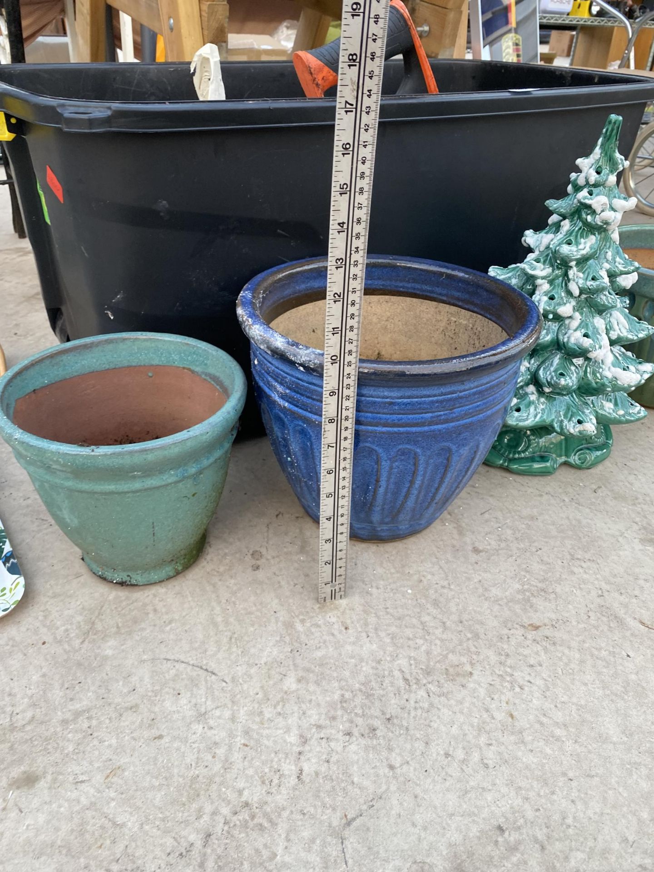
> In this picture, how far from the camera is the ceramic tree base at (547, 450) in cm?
102.2 cm
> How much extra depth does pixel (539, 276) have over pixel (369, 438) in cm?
15.2 cm
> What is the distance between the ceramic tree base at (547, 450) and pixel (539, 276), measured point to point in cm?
23.1 cm
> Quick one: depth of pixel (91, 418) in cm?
87.7 cm
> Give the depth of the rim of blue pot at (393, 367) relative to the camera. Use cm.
71.2 cm
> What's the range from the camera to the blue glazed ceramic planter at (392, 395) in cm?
73.3 cm
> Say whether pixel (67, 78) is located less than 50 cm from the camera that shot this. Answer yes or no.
no
